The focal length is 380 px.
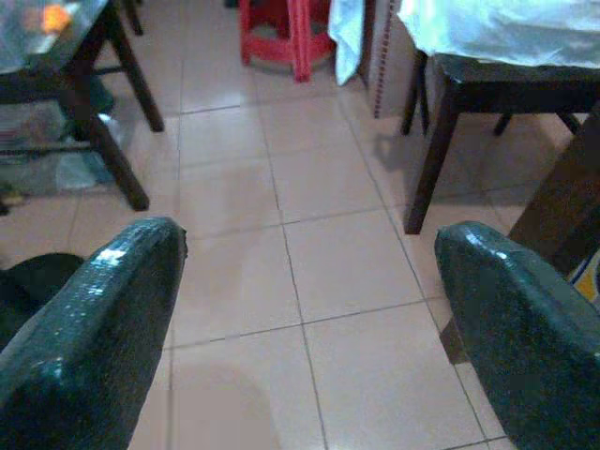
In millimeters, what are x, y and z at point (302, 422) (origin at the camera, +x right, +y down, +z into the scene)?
(3, 364, 692)

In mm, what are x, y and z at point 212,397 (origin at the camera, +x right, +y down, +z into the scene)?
(-167, 333, 722)

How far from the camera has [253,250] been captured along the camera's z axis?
3.028 feet

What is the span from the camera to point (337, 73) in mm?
1315

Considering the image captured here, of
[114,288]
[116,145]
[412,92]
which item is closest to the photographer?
[114,288]

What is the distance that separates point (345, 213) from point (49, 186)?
31.61 inches

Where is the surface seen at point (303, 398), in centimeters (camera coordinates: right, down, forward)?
(0.5, 33.2, 71.7)

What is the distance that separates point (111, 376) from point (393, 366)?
76.1 centimetres

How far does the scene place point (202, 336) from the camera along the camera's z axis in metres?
0.801

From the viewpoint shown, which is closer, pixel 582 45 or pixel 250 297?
pixel 582 45

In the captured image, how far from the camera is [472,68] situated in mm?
625

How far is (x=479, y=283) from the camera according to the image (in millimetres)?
81

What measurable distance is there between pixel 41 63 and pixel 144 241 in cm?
82.1

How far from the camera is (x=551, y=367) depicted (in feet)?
0.202

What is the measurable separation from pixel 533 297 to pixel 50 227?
115.5 cm

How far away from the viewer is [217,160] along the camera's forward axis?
1127mm

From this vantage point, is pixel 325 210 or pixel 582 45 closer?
pixel 582 45

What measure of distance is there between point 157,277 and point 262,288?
2.601 feet

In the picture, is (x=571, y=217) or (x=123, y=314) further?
(x=571, y=217)

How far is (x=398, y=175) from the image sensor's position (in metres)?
1.052

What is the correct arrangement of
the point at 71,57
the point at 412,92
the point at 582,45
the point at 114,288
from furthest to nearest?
the point at 412,92 → the point at 71,57 → the point at 582,45 → the point at 114,288

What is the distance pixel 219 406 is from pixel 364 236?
19.19 inches

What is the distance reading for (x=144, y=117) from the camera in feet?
4.199
